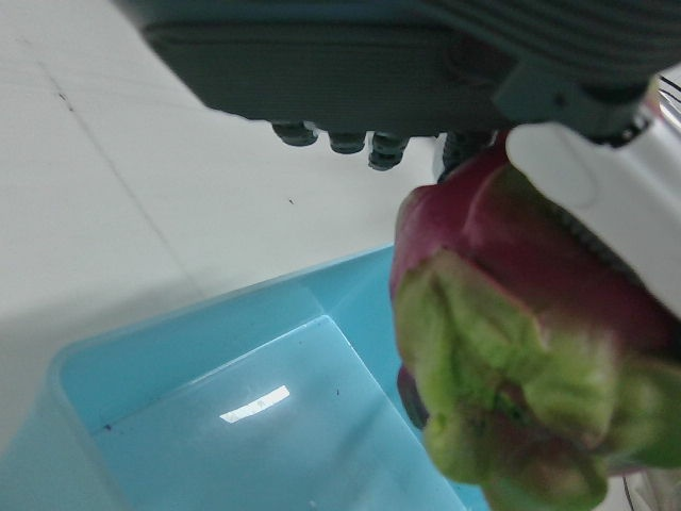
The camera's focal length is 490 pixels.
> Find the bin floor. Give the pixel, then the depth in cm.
<213, 425>, 30.3 centimeters
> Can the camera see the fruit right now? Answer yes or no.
yes
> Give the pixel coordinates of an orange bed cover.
not in frame
